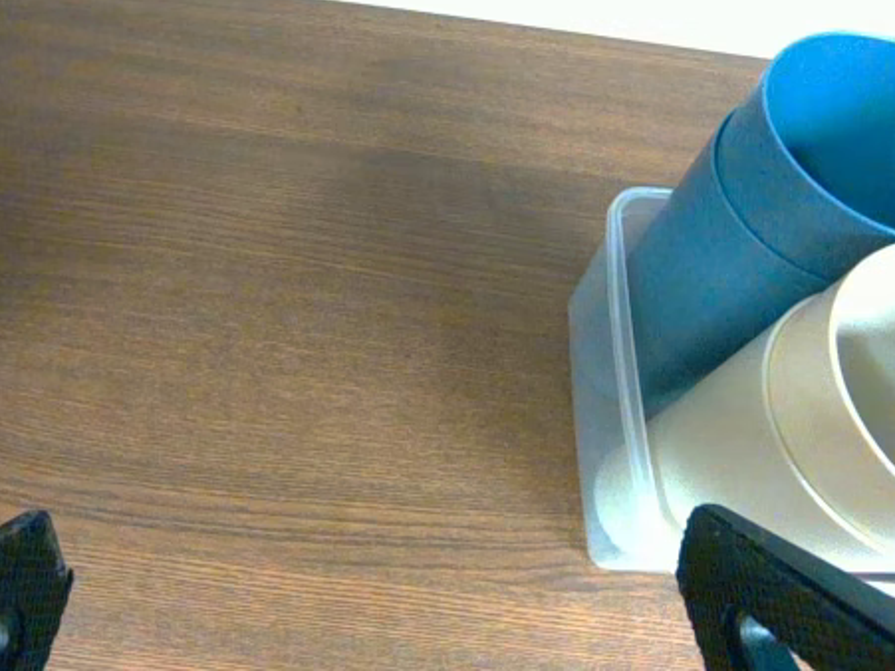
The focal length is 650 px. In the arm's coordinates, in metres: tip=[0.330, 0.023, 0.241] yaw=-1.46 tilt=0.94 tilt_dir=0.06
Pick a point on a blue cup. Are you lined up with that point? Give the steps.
Blue cup: at (864, 153)
Going straight down, the gripper lands at: (342, 618)
Offset right in the image ~ 0.208 m
Offset up in the image ~ 0.169 m
Image right, in the arm's axes = (cos(yaw), sin(yaw)) = (cos(-1.46), sin(-1.46)) = (0.111, -0.994)
Image up, in the arm's axes = (-sin(yaw), cos(yaw)) = (0.994, 0.111)
Move = offset right * image right + offset up * image up = 0.208 * (0.111, -0.994) + 0.169 * (0.994, 0.111) = (0.191, -0.188) m
Goal = tip + move = (0.330, 0.023) + (0.191, -0.188) = (0.521, -0.165) m
Length of the move = sqrt(0.191**2 + (-0.188)**2) = 0.268 m
Lined up (within 0.02 m)? 0.268 >= 0.02, so no
